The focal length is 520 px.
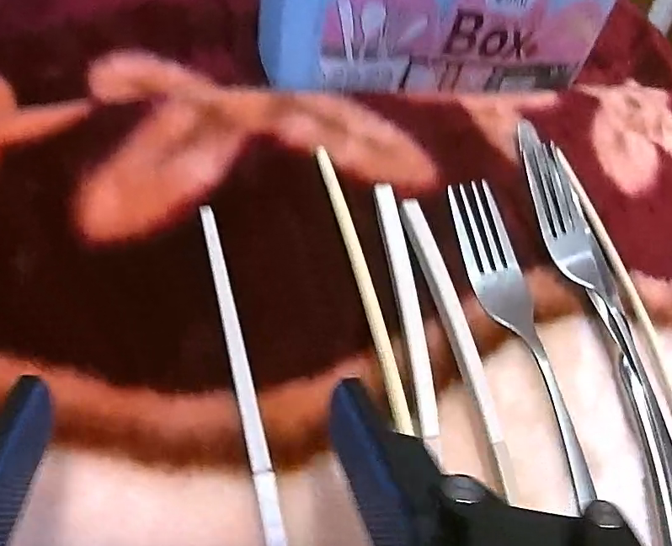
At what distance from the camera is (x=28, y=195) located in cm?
16.3

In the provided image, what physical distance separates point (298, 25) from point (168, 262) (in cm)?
11.4

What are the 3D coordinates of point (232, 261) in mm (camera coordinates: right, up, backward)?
(-34, 4, -166)

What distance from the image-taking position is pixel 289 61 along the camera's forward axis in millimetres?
219

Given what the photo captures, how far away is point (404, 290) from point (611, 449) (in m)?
0.10

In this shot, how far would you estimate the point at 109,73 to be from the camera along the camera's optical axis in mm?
225

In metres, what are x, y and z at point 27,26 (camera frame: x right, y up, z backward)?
(-0.158, 0.134, -0.219)

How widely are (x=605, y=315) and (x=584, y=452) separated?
0.170 feet

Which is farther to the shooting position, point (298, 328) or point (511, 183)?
point (511, 183)

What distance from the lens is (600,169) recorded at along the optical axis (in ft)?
0.76

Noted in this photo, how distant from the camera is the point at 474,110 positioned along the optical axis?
235 millimetres

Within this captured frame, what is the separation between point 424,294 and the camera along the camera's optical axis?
175 millimetres

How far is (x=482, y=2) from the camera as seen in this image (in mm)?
200

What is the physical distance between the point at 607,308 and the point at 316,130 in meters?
0.14

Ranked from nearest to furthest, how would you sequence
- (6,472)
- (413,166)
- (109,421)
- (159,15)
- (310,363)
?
1. (6,472)
2. (109,421)
3. (310,363)
4. (413,166)
5. (159,15)

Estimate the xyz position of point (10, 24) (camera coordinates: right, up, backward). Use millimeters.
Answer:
(-169, 138, -218)

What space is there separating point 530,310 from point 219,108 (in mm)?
144

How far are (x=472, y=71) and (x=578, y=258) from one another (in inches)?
4.20

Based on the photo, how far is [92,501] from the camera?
0.12 meters

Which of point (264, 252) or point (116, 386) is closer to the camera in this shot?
point (116, 386)

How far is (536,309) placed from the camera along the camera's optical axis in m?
0.18

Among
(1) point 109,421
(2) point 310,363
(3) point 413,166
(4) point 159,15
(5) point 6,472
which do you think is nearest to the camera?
(5) point 6,472

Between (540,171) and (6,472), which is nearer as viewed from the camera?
(6,472)
